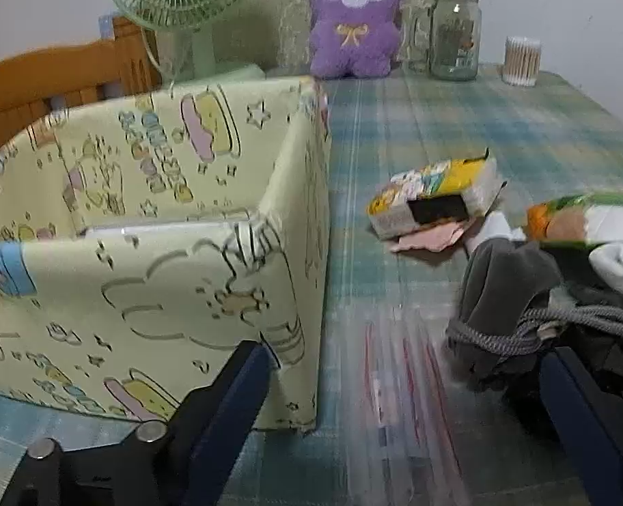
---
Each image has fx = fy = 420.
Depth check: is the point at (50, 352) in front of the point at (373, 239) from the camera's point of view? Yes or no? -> yes
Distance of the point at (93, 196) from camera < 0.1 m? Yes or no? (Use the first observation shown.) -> no
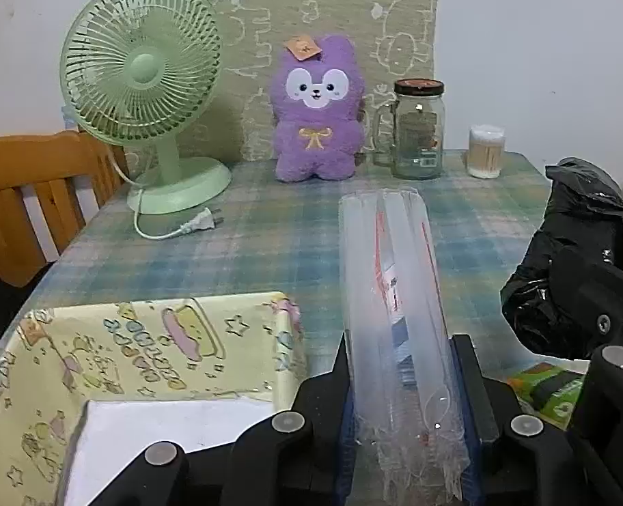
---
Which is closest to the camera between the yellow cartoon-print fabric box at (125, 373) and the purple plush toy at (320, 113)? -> yellow cartoon-print fabric box
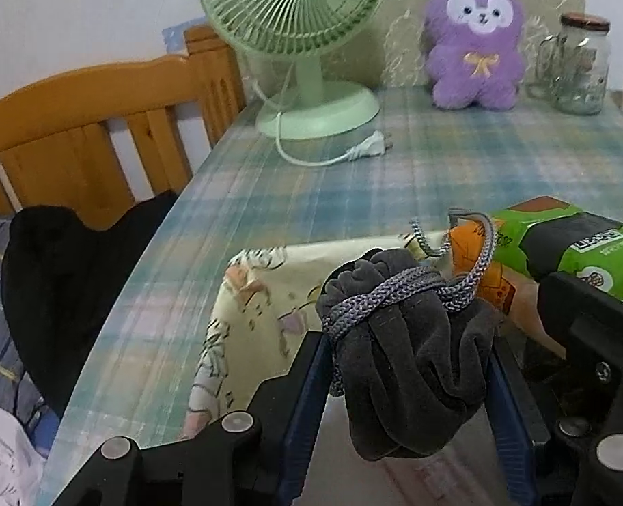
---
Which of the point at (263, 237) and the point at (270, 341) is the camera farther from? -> point at (263, 237)
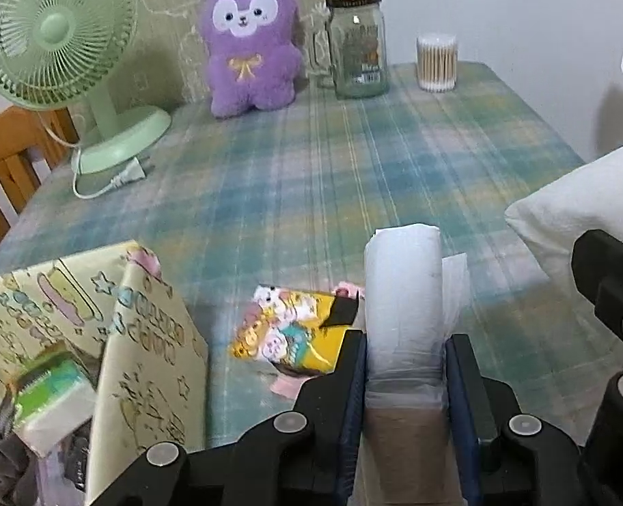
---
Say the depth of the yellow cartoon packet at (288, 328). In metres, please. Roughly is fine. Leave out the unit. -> 0.23
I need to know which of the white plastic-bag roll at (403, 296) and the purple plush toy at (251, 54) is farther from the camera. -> purple plush toy
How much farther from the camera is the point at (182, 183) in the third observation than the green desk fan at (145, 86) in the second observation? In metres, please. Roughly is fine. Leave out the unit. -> 0.32
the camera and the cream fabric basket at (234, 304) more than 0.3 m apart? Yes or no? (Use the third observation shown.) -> no
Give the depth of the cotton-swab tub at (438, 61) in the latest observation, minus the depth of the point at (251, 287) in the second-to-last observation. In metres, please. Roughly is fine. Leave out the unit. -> 0.30
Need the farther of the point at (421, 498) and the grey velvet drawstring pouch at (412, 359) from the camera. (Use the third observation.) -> point at (421, 498)
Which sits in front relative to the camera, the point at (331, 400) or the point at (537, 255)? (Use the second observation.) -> point at (331, 400)
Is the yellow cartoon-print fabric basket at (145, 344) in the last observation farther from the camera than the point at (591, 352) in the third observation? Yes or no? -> yes
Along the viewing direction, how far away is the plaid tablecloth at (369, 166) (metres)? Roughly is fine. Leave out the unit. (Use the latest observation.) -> 0.41
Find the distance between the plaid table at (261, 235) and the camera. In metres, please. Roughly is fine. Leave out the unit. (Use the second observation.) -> 0.50
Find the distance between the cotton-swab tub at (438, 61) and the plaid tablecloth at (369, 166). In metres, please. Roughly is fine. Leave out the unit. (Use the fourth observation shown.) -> 0.22
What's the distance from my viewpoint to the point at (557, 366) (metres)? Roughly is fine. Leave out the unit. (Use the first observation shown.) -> 0.09
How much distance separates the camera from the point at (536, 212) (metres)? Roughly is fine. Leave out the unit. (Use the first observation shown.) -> 0.22
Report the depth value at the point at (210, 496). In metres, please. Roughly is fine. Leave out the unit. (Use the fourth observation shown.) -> 0.07
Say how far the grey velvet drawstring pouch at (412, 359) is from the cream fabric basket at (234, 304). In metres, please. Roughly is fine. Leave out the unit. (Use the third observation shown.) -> 0.10
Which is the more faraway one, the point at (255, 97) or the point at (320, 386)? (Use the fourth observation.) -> point at (255, 97)
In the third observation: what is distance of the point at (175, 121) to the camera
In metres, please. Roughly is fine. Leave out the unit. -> 0.71
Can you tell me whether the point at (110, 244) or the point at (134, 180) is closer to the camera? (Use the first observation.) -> point at (110, 244)
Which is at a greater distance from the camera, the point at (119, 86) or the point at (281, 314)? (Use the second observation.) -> point at (119, 86)
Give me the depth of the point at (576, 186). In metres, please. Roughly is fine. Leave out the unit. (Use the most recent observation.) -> 0.10
